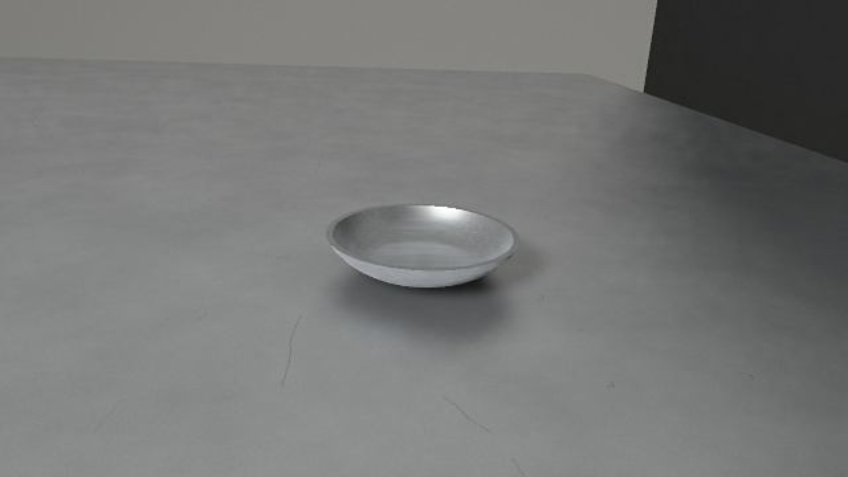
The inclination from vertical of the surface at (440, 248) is 88 deg.
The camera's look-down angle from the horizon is 20 deg.
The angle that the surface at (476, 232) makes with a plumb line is 45 deg.
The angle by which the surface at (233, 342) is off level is 0 deg.
